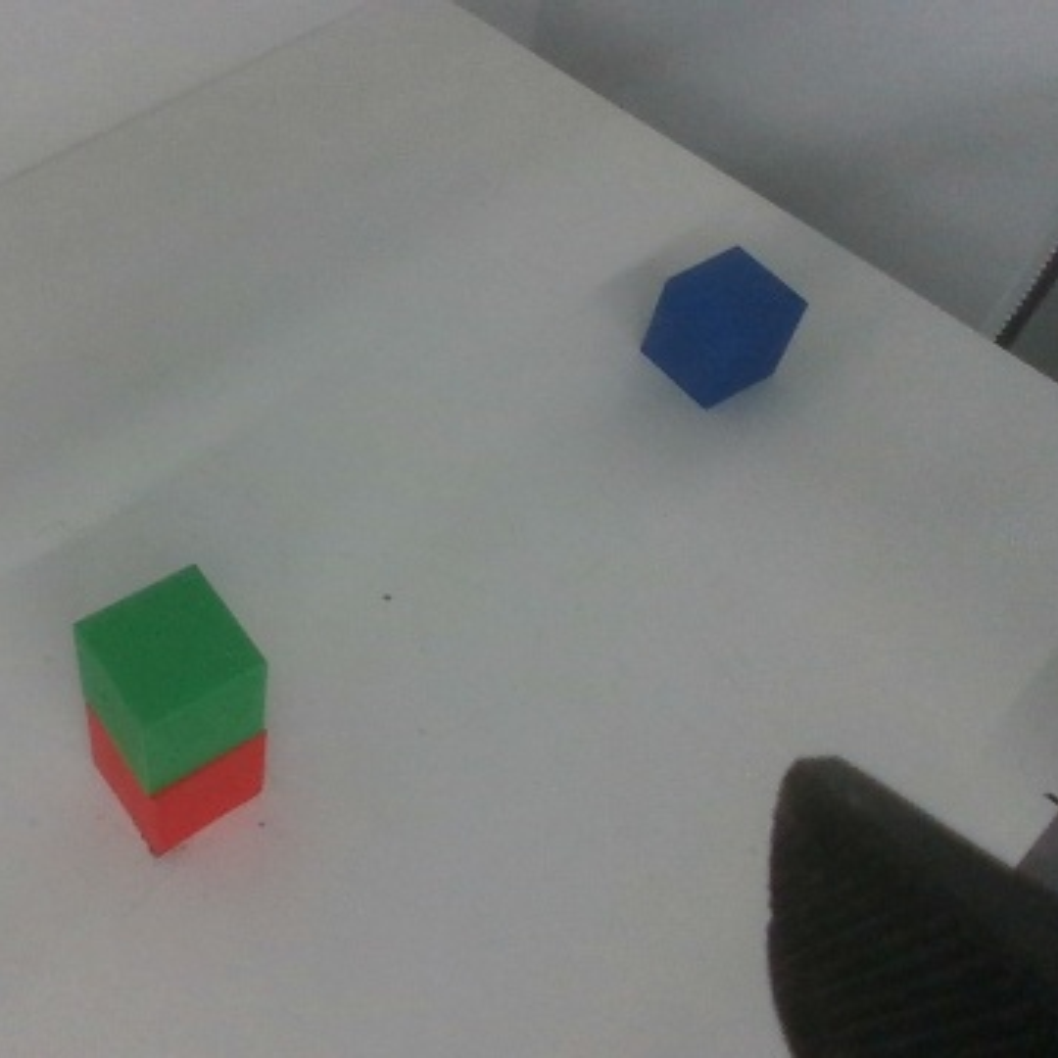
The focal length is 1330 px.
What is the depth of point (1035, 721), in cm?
56.8
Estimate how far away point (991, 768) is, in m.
0.56
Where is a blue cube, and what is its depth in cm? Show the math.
Pixel: (727, 310)
Edge pixels: (675, 380), (769, 270)
Size in the image = sqrt((769 - 675)^2 + (380 - 270)^2) = 145 px
Actual size: about 6.8 cm
Depth = focal length * actual size / size in the image = 1330 * 6.8 / 145 = 62.4 cm
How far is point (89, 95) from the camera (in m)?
0.76
